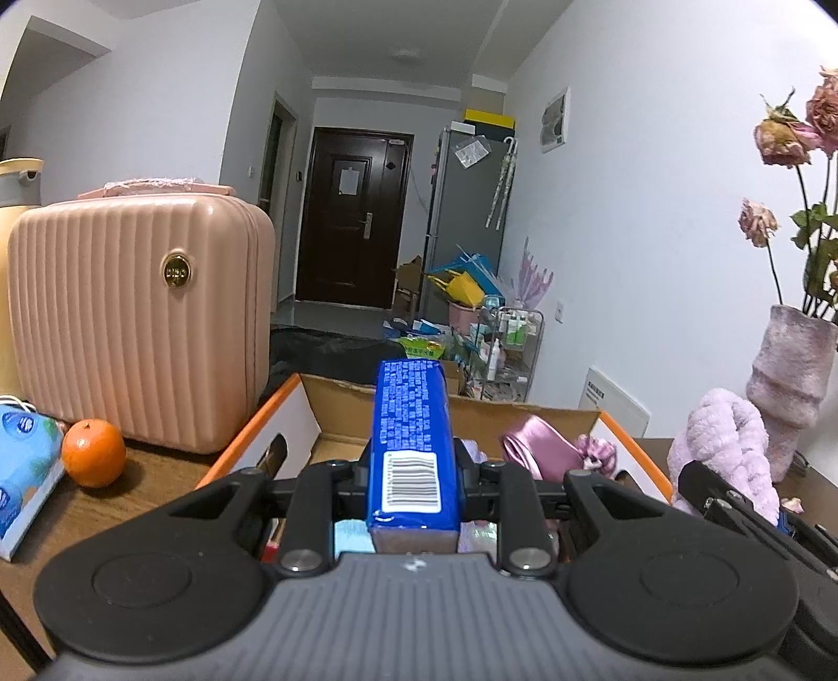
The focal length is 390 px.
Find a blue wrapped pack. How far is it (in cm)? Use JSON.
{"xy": [410, 436], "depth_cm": 11.8}
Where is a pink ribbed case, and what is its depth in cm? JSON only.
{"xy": [142, 319], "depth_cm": 26.9}
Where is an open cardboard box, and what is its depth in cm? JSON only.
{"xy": [308, 413], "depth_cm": 38.3}
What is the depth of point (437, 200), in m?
2.730
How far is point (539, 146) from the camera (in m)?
2.120
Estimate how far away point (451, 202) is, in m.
2.734
